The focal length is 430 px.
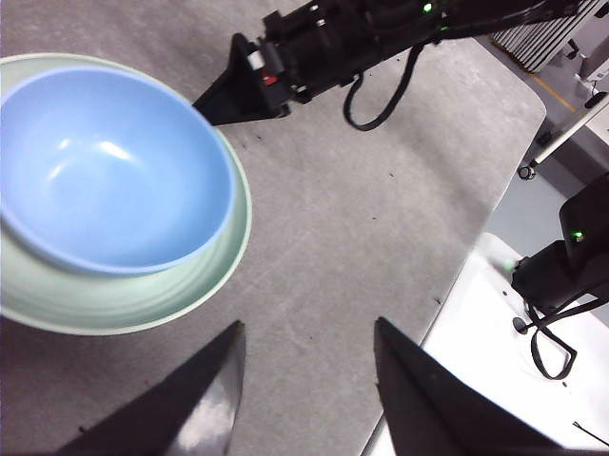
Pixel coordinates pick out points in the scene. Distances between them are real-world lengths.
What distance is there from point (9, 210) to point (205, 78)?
279 mm

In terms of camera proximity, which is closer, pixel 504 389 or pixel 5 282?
pixel 5 282

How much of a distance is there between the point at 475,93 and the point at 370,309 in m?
0.511

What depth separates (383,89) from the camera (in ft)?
2.014

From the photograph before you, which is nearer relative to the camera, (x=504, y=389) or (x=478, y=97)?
(x=504, y=389)

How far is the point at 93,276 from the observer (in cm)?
24.7

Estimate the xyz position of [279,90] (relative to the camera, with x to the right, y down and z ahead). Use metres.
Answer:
(-0.025, -0.107, 0.336)

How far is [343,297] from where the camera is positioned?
0.388 m

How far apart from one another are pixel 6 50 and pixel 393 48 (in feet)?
1.076

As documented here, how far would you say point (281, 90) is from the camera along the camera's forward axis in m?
0.337

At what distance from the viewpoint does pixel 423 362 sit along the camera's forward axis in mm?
94

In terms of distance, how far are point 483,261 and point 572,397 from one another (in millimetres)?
162

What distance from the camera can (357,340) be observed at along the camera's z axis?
0.370 meters

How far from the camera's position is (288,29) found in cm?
32.4

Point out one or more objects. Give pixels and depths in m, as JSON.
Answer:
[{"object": "bowl", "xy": [105, 171], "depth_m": 0.293}, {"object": "plate", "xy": [114, 304], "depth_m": 0.252}]

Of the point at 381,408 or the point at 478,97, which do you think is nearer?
the point at 381,408

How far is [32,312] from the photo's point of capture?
0.744 ft

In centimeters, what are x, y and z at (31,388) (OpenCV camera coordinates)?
(-16.4, 9.4, 25.3)
